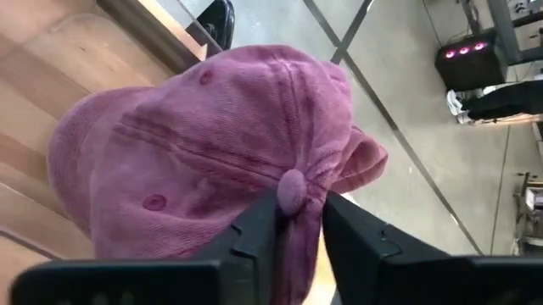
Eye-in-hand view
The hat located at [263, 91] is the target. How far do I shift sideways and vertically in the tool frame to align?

1.6 cm left, then 4.0 cm up

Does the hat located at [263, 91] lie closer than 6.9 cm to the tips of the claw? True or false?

true

